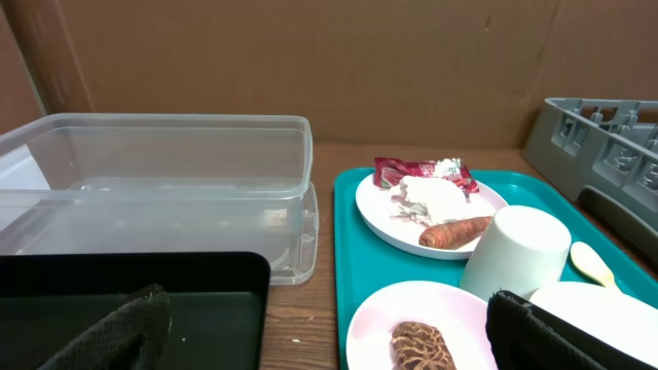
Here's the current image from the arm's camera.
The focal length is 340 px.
<question>Should a rope on the carrot be pulled leftwards to centre it in the frame?</question>
<answer>Yes.</answer>
<question>To keep clear of the red wrapper, which way should the gripper head, left or right, from the camera's view?</question>
<answer>Left.</answer>
<question>During a left-to-right gripper sweep in the camera's view, is the red wrapper reached before or after the gripper's present spot?</question>
<answer>After.</answer>
